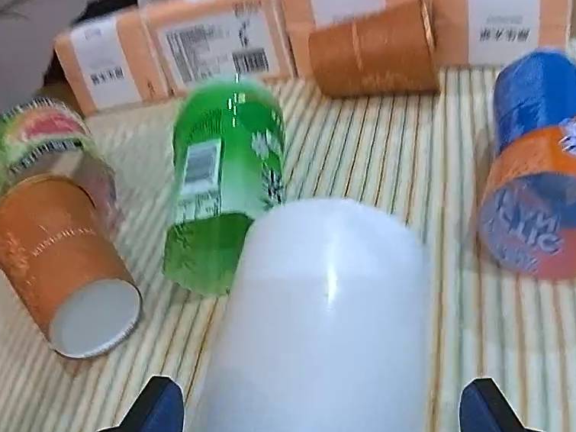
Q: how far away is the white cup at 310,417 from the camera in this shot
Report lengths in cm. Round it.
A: 12 cm
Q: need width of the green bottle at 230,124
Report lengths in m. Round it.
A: 0.05 m
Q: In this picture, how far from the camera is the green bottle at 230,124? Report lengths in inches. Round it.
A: 9 in
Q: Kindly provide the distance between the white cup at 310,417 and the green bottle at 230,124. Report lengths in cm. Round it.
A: 16 cm
